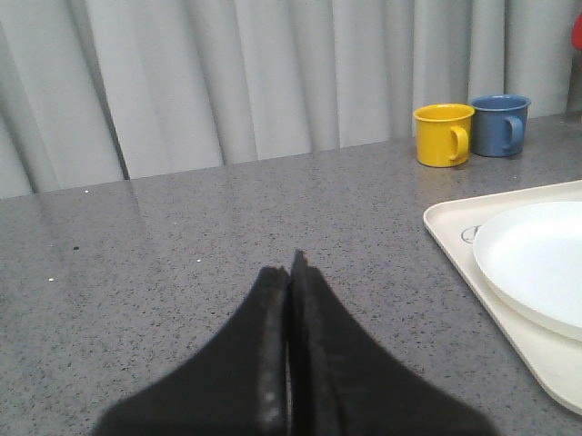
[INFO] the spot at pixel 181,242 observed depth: 50 centimetres
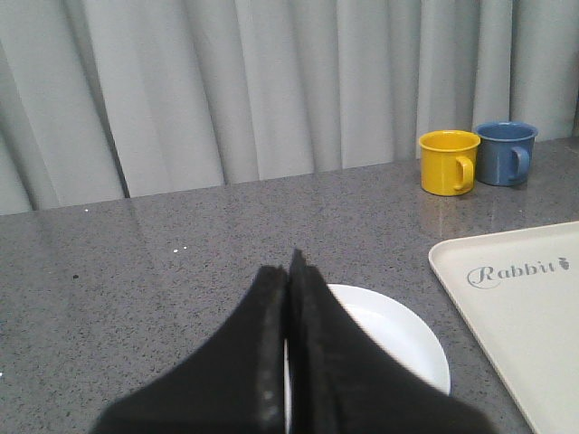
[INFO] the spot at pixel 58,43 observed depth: 60 centimetres
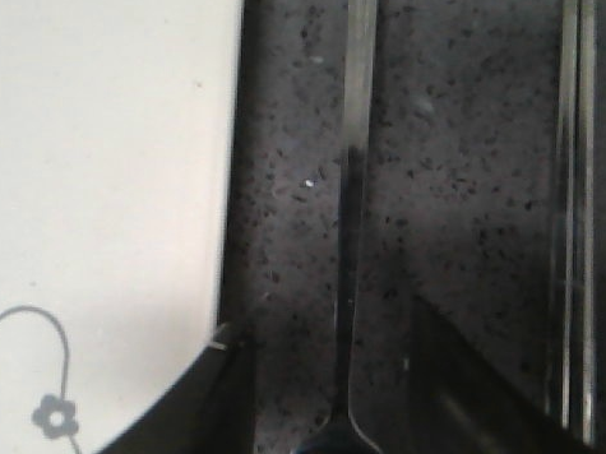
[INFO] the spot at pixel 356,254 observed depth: 17 centimetres
